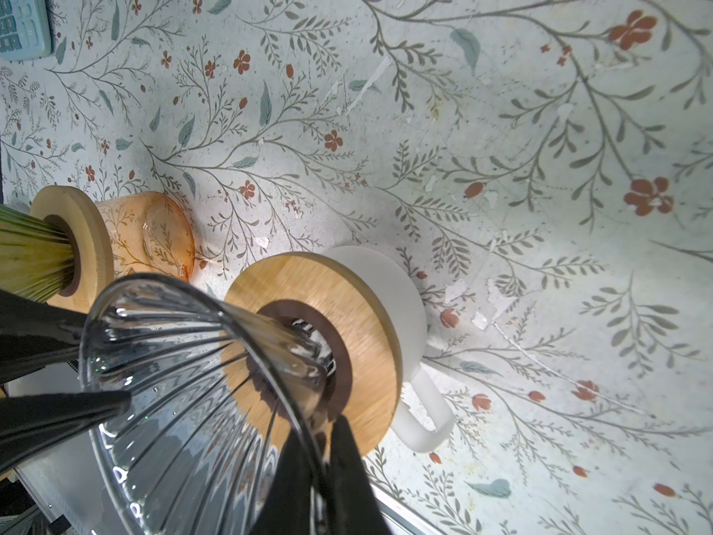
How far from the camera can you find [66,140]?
1.105ft

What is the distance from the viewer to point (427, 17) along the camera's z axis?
0.612ft

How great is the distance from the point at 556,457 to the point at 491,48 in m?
0.234

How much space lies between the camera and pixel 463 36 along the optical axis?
0.182 meters

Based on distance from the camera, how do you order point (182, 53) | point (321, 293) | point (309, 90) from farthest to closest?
point (182, 53) → point (309, 90) → point (321, 293)

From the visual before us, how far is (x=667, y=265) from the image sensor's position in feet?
0.564

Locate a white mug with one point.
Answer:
[391,286]

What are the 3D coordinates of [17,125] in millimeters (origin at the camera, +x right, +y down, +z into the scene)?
(-490, -192, 373)

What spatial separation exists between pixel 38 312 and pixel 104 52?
0.341 m

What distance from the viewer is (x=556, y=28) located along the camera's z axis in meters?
0.168

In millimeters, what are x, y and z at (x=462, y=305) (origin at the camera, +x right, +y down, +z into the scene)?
(69, 23, 209)

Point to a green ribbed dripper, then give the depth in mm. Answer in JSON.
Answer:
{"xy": [26, 250], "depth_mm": 165}

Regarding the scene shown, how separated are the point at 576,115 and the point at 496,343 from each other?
0.425ft

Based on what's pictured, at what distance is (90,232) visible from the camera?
7.44 inches

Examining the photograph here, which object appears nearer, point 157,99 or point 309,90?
point 309,90

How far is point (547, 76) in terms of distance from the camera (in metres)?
0.173

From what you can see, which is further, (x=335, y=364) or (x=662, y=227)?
(x=662, y=227)

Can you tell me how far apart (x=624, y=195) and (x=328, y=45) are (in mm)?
198

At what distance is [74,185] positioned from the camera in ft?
1.136
